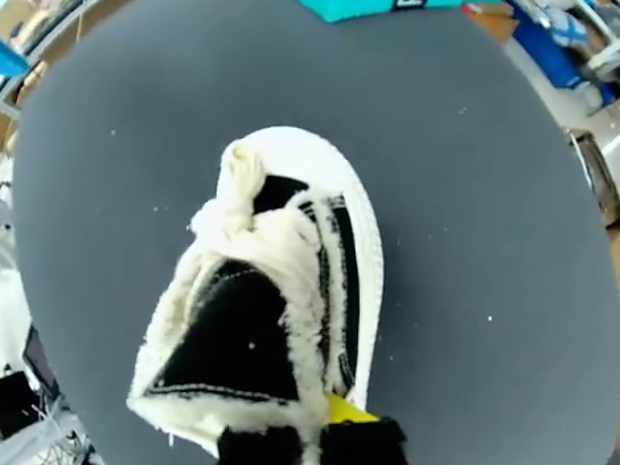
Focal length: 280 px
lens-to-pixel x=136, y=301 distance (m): 0.20
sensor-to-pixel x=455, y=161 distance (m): 0.21
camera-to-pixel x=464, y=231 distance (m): 0.20
